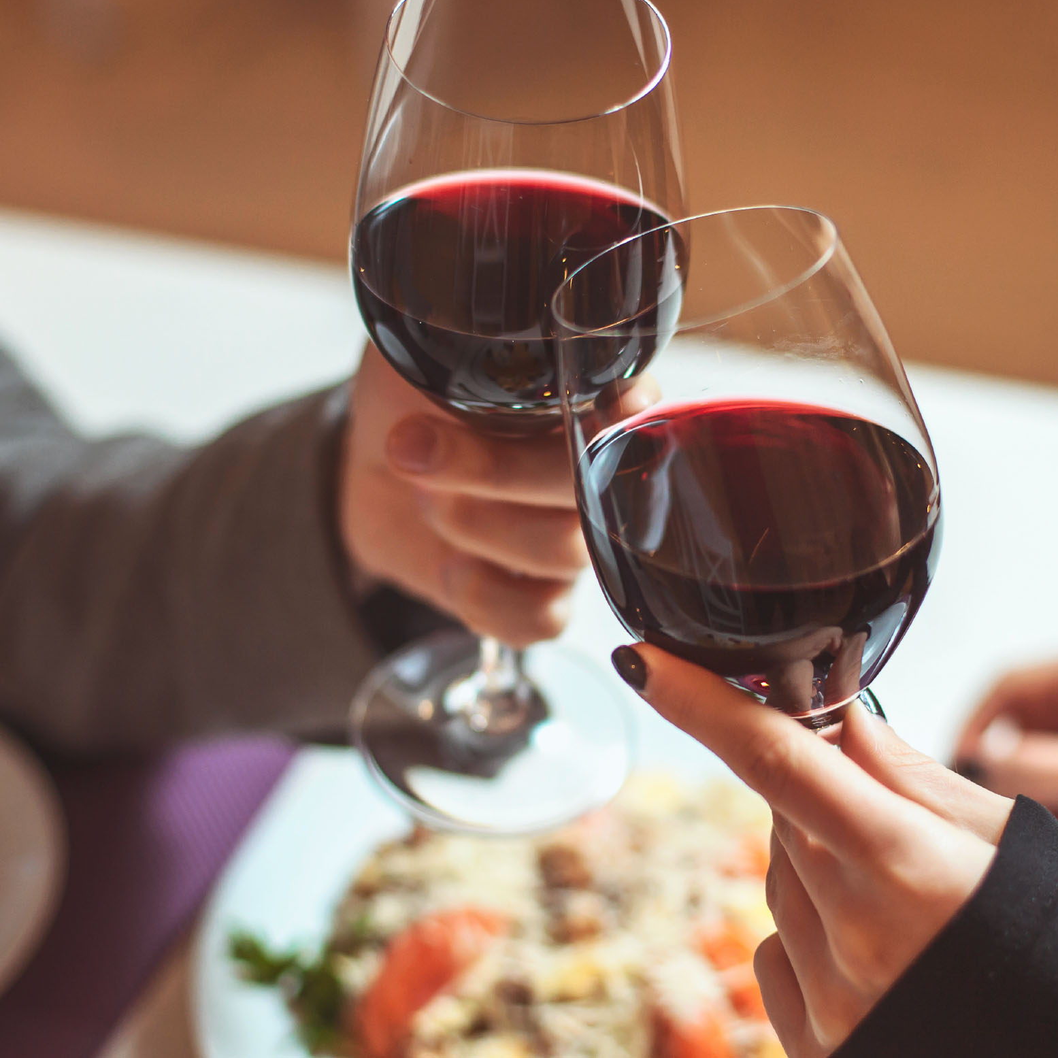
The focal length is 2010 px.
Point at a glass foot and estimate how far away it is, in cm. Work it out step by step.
Location: (486, 756)
Edges: (350, 720), (629, 754)
Span in the image = sqrt((629 - 350)^2 + (754 - 720)^2) = 281 px
Physical span: about 7.8 cm
Distance = focal length * physical span / span in the image = 2010 * 7.8 / 281 = 55.8 cm
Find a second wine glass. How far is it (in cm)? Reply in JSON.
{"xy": [467, 329], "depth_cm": 42.8}
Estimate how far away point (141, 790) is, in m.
0.61
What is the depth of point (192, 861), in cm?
58.8
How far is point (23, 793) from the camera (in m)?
0.55
